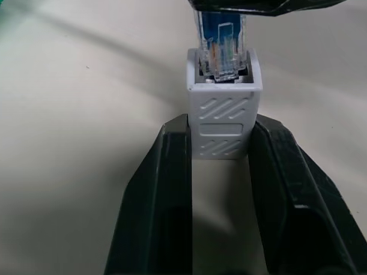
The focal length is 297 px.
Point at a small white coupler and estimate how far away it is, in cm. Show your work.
Location: (223, 115)
Edges: (189, 104), (258, 104)
Apparent size = 258 − 189 = 69 px
True size ≈ 1.9 cm
Depth = focal length × true size ÷ apparent size = 297 × 1.9 ÷ 69 = 8.2 cm
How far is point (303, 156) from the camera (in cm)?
7.1
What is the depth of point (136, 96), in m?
0.117
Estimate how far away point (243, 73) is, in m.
0.082
